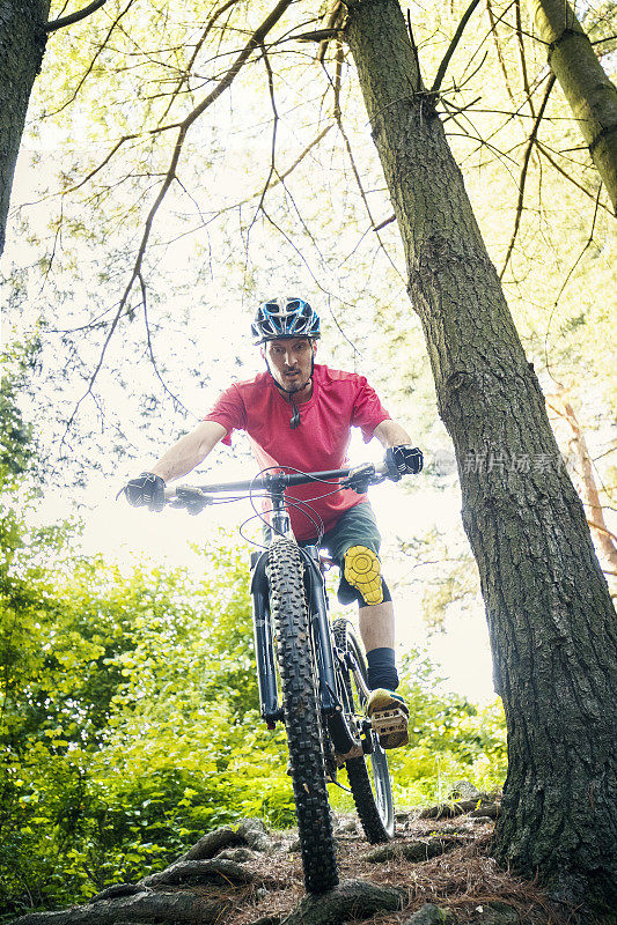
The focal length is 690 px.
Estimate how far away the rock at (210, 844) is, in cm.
312.9
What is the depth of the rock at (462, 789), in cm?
389.5
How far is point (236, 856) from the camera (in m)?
2.921
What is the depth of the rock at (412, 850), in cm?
254.9
